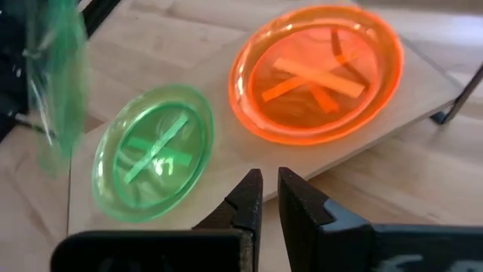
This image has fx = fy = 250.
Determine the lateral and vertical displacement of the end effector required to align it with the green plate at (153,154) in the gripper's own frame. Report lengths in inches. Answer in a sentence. It's 4.7 in left and 2.5 in down in the gripper's frame.
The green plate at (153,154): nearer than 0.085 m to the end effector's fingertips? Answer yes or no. No
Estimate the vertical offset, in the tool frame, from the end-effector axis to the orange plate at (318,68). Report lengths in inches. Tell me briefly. Move the gripper 1.3 in up.
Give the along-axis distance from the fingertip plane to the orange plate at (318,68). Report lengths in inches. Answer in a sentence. Along the gripper's pointing direction, the orange plate at (318,68) lies ahead of the fingertips by 6.0 in.
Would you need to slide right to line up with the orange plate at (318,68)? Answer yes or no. Yes
